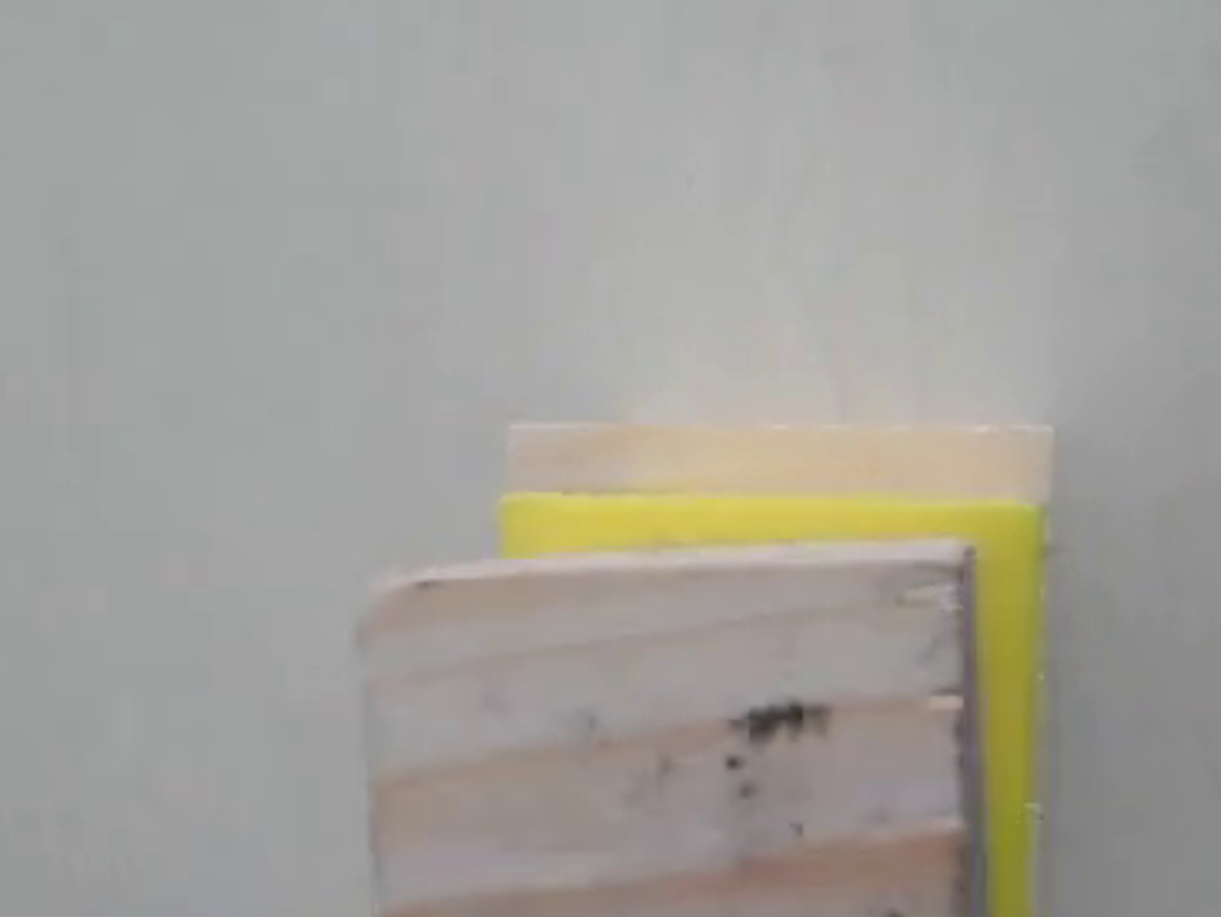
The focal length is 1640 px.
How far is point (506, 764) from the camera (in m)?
0.139
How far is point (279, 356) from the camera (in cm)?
33.9
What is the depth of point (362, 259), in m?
0.333
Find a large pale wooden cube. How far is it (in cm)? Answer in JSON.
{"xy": [677, 778], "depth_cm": 13.5}
